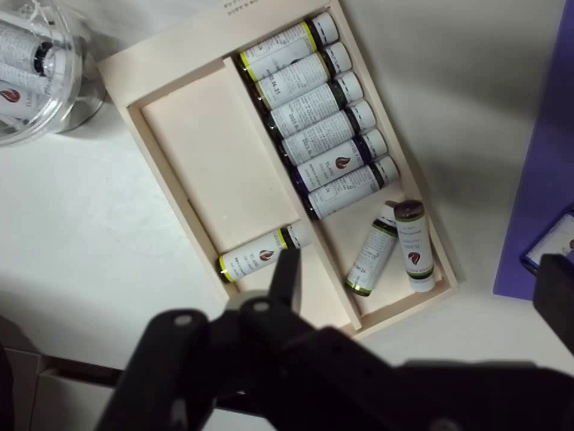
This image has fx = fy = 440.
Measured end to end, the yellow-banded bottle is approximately 7.4 centimeters.
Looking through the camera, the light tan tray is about 36.0 centimeters away.
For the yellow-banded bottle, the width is 2.3 centimeters.
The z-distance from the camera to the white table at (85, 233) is 36.8 centimeters.
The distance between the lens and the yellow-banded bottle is 35.5 centimeters.
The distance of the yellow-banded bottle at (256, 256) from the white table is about 14.7 centimeters.
